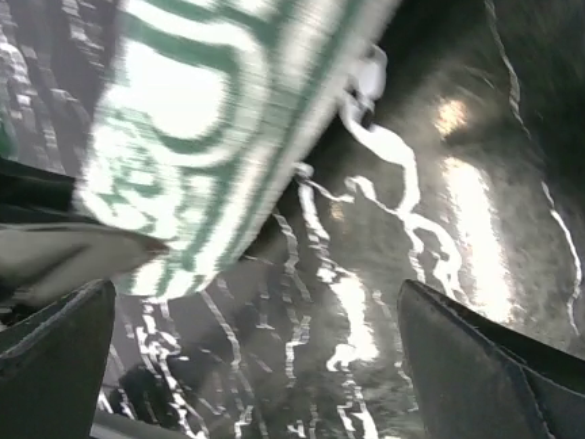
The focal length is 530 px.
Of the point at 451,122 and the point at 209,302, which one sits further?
the point at 209,302

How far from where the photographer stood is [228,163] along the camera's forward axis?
0.613 feet

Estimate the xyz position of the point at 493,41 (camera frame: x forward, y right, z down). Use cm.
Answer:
(17.7, 6.6, -5.8)

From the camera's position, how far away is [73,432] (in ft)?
0.38

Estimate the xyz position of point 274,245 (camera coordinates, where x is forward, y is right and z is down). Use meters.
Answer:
(0.266, -0.009, 0.013)

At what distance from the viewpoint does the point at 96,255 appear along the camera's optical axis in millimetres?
224

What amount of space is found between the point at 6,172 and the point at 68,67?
135 mm

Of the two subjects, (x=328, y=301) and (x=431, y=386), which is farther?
(x=328, y=301)

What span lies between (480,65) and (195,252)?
13.3cm

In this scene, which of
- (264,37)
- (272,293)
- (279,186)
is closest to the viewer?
(264,37)

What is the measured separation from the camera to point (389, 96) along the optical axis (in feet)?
0.67

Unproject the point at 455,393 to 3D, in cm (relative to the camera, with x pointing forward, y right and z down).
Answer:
(11.1, 3.4, 3.6)

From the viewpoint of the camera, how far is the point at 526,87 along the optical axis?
0.576 feet

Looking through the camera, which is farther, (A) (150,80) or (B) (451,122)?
(B) (451,122)

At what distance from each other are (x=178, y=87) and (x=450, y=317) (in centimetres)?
10.6

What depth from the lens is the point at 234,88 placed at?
163 mm

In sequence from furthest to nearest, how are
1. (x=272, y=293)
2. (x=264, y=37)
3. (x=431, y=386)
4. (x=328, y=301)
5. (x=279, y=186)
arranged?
(x=272, y=293) → (x=328, y=301) → (x=279, y=186) → (x=264, y=37) → (x=431, y=386)

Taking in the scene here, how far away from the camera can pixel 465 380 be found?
10.6cm

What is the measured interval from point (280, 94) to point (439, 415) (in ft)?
0.33

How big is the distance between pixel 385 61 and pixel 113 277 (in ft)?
0.48

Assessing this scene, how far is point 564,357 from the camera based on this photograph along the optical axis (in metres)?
0.10

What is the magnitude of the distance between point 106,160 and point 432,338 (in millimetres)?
137

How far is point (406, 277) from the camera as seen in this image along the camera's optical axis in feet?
0.74
